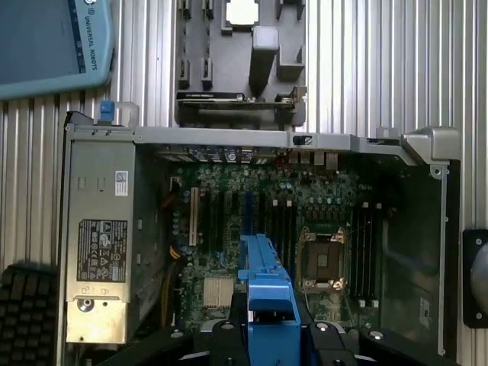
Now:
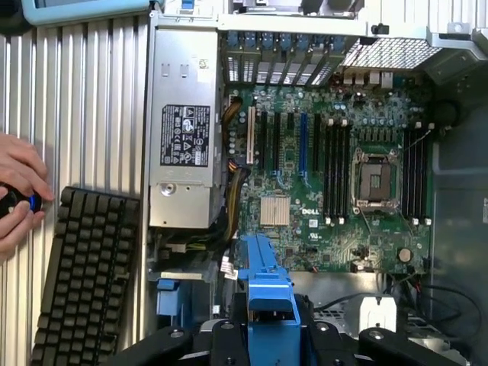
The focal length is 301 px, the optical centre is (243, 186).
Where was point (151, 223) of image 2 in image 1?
[67, 340]
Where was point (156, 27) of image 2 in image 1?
[72, 141]
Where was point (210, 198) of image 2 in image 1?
[127, 313]
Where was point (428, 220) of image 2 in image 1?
[375, 302]
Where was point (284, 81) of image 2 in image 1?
[228, 161]
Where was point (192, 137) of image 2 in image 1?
[109, 252]
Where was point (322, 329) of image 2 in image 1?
on the gripper
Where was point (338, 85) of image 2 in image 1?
[284, 164]
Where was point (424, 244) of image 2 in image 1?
[373, 323]
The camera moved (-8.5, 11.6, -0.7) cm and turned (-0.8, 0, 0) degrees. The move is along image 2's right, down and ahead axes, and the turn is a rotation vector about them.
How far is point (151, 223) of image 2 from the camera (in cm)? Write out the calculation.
Match in image 1: (67, 340)
Lens distortion: small
Corrected for the turn = (67, 340) rotated by (0.8, 0, 0) degrees = (68, 335)
Disparity in y = 335 - 223 = 112 px
Pixels from centre = 335 - 186 = 149 px
Depth = (focal length * move down - pixels from centre * move ahead) / disparity = (301 * 11.6 - 149 * (-0.7)) / 112 = (3491.6 - (-104.3)) / 112 = 3595.9 / 112 = 32.1 cm
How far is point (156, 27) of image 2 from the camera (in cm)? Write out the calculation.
Match in image 1: (72, 141)
Lens distortion: small
Corrected for the turn = (72, 141) rotated by (0.8, 0, 0) degrees = (72, 137)
Disparity in y = 137 - 27 = 110 px
Pixels from centre = 137 - 186 = -49 px
Depth = (focal length * move down - pixels from centre * move ahead) / disparity = (301 * 11.6 - (-49) * (-0.7)) / 110 = (3491.6 - 34.3) / 110 = 3457.3 / 110 = 31.4 cm
